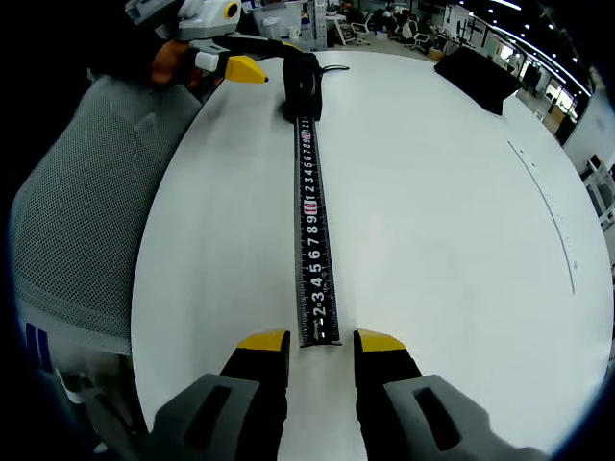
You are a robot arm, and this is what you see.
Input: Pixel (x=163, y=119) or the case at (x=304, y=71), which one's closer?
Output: The case at (x=304, y=71).
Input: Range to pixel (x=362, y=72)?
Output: 0.315 m.
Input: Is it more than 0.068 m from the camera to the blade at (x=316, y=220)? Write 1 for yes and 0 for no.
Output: 1
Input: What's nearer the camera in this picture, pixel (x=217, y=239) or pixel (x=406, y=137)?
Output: Pixel (x=217, y=239).
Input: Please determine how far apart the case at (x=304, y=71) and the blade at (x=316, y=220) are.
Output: 0.177 m.
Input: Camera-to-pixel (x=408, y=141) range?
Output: 0.207 m.
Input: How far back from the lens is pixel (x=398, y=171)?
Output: 0.187 m.
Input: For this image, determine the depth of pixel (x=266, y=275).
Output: 0.152 m.
